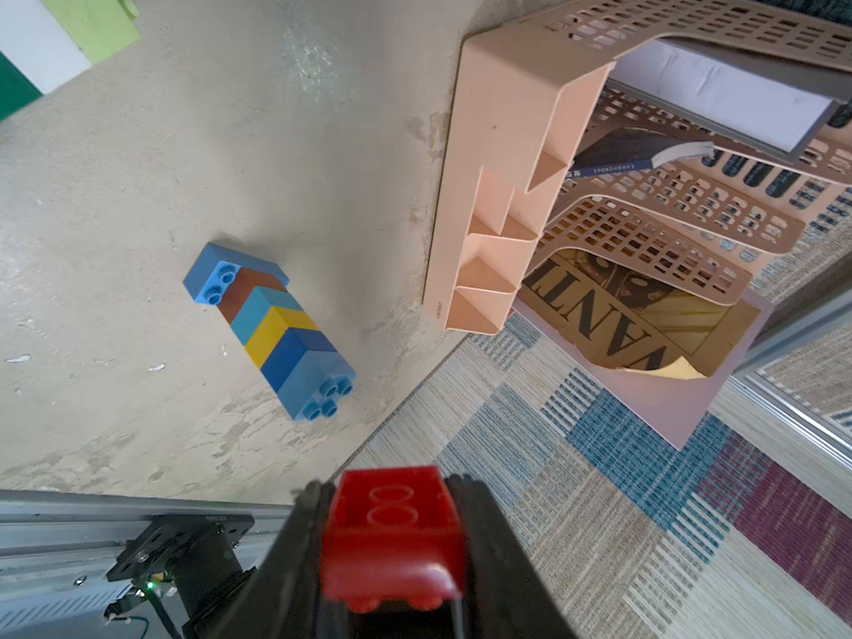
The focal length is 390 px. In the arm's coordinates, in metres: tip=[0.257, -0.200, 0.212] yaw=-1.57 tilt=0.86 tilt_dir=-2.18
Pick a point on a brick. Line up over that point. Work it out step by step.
Brick: at (391, 538)
Going straight down, the gripper lands at: (391, 489)
Error right in the picture ≈ -0.007 m
Error up in the picture ≈ 0.015 m, ignoring height (the point only appears below the landing spot because of the viewpoint)
Picture right, in the arm's axes = (cos(yaw), sin(yaw)) = (cos(-1.57), sin(-1.57)) = (0.001, -1.000)
Picture up, in the arm's axes = (-sin(yaw), cos(yaw)) = (1.000, 0.001)
Move = error right × picture right + error up × picture up = -0.007 × (0.001, -1.000) + 0.015 × (1.000, 0.001) = (0.015, 0.007) m
New position = tip + move = (0.257, -0.200) + (0.015, 0.007) = (0.272, -0.193) m
Distance to move = √(0.015² + 0.007²) = 0.017 m
Lined up before moving (within 0.02 m)? 0.017 < 0.02, so yes
